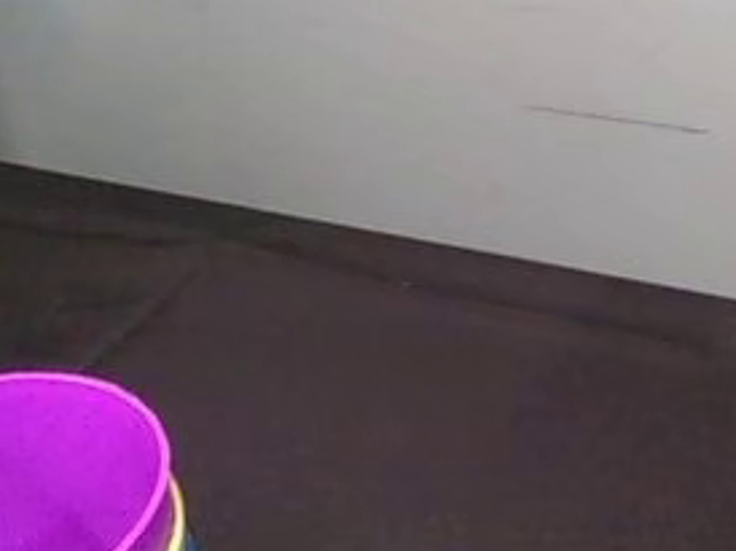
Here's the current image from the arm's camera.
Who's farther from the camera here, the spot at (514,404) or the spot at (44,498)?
the spot at (514,404)
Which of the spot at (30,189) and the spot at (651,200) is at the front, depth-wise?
the spot at (30,189)
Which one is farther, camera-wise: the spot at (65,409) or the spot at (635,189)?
the spot at (635,189)
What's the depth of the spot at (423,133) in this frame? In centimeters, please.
approximately 73.7 cm
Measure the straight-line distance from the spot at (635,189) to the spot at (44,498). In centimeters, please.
approximately 53.1 cm
